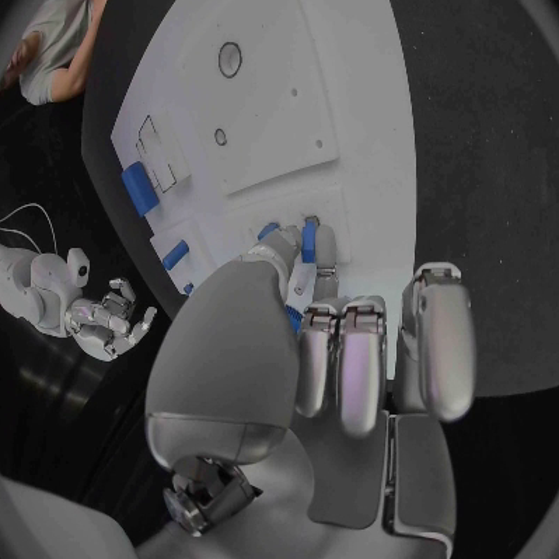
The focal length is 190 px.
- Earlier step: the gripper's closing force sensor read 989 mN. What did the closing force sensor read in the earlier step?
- It read 989 mN.
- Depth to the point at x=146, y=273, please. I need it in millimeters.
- 468 mm
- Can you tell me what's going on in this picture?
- A silvery robot hand reaches over a white surface with blue pieces and white boards on it, while another robot hand and part of a person are visible at the left.
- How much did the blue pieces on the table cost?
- The photo can't tell me that.
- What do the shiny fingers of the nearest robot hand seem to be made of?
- Metal or metallic-looking plastic.
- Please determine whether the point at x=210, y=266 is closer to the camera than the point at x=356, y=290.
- No
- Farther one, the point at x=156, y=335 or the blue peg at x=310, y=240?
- The point at x=156, y=335
